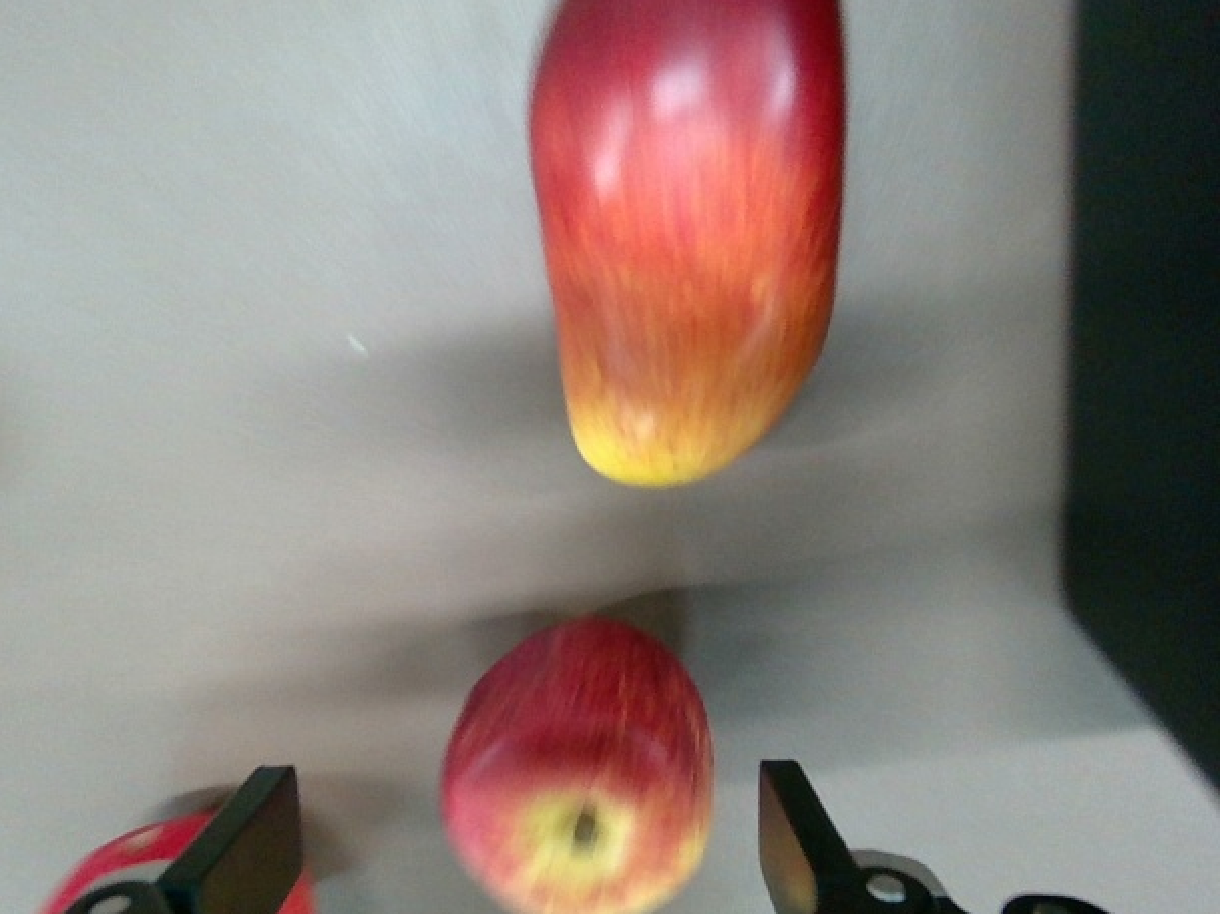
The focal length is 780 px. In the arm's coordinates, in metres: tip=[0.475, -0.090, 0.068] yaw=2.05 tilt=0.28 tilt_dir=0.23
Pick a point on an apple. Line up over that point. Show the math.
Apple: at (579, 774)
Spot straight below the gripper: (539, 749)
Error right in the picture ≈ 0.009 m
Error up in the picture ≈ -0.005 m
Picture right, in the arm's axes = (cos(yaw), sin(yaw)) = (cos(2.05), sin(2.05)) = (-0.461, 0.887)
Picture up, in the arm's axes = (-sin(yaw), cos(yaw)) = (-0.887, -0.461)
Move = error right · picture right + error up · picture up = 0.009 · (-0.461, 0.887) + (-0.005) · (-0.887, -0.461) = (0.000, 0.010) m
Goal = tip + move = (0.475, -0.090) + (0.000, 0.010) = (0.475, -0.080) m
Length of the move = √(0.000² + 0.010²) = 0.010 m
Already lined up (within 0.02 m)? 0.010 < 0.02, so yes
